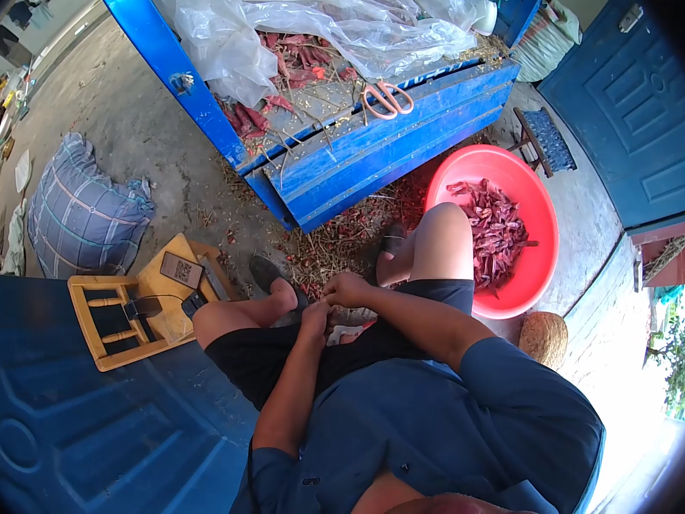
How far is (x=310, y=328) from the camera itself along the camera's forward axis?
51.1cm

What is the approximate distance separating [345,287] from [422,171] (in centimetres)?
74.9

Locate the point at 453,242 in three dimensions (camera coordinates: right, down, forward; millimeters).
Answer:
(233, -29, 517)

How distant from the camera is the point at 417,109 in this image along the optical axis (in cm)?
50.9

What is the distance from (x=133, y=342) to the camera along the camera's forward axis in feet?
1.862

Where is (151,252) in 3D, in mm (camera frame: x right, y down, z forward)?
(-902, -19, 1009)

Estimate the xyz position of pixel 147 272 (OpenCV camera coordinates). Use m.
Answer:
(-0.641, 0.054, 0.694)

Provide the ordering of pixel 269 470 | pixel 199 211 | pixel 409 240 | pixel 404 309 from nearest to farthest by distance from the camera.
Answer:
pixel 269 470
pixel 404 309
pixel 409 240
pixel 199 211

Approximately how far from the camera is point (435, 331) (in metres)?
0.407

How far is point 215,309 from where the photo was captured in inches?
21.14

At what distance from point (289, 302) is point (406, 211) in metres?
0.574

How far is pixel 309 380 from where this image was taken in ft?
1.553

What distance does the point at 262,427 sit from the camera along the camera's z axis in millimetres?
381

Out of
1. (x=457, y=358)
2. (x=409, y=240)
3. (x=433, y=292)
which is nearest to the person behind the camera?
(x=457, y=358)

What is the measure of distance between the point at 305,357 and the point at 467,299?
350 millimetres

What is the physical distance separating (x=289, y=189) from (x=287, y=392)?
0.396 metres

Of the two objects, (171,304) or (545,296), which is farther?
(545,296)

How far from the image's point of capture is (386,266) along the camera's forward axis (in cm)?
84.4

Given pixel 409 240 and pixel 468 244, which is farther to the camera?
pixel 409 240

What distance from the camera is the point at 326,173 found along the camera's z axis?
54.4 cm

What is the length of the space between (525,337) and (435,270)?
0.862 metres

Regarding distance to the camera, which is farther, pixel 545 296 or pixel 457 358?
pixel 545 296

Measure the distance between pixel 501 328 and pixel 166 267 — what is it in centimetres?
135.5
